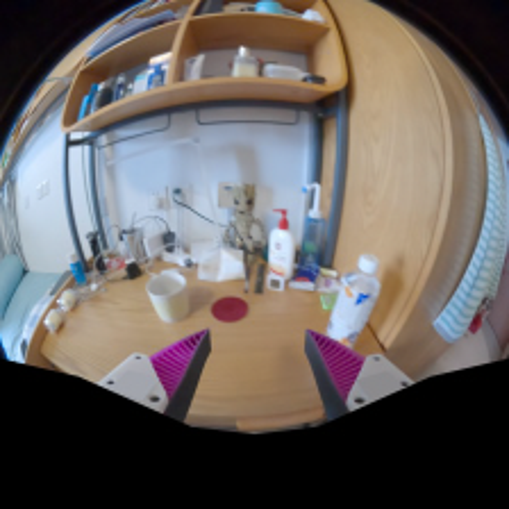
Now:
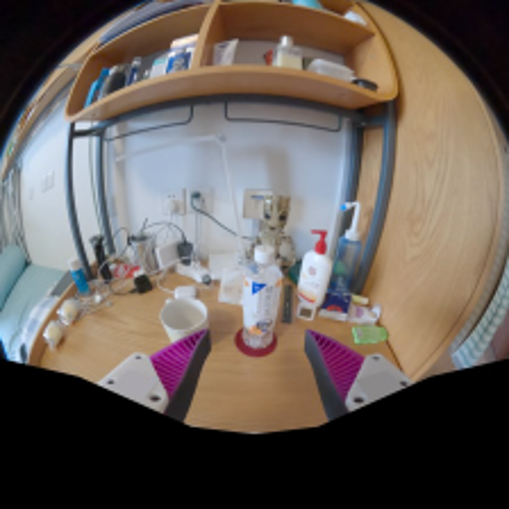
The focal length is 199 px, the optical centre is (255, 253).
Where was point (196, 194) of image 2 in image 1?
[177, 190]
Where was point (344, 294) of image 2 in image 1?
[313, 268]
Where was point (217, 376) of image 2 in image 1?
hidden
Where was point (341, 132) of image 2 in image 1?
[302, 124]
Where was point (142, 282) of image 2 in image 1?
[132, 269]
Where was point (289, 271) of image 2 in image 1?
[262, 252]
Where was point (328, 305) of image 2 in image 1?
[296, 277]
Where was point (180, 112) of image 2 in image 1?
[160, 120]
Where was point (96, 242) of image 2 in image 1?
[92, 237]
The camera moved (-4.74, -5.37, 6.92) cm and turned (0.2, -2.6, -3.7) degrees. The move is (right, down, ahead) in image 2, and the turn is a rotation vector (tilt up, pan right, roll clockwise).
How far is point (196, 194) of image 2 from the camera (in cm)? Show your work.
In image 1: (177, 190)
Lens distortion: too large to triangulate
Depth by eye ~ 57.2 cm
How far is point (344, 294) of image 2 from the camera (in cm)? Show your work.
In image 1: (313, 268)
Lens distortion: too large to triangulate
Depth by eye ~ 49.1 cm
